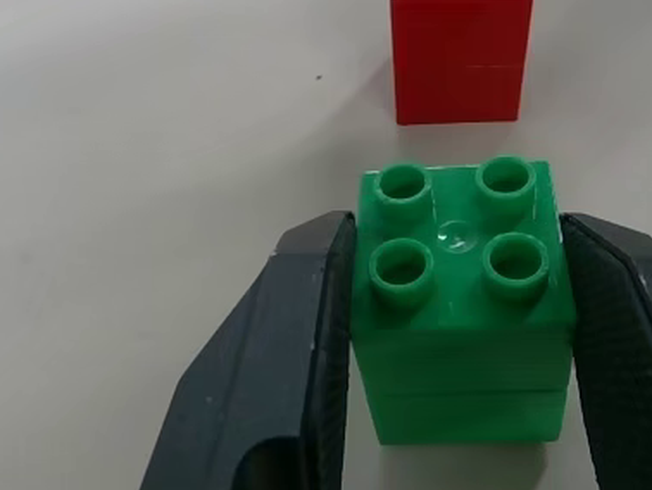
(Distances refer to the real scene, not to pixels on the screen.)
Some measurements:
point (416, 261) / point (589, 130) distance ... 8.3cm
point (387, 287) / point (537, 294) distance ... 2.0cm
point (411, 459) / point (404, 242) distance ... 3.7cm
point (537, 294) depth value ... 8.9cm
sensor-to-point (416, 261) distance ... 9.5cm
depth at point (404, 242) ... 9.4cm
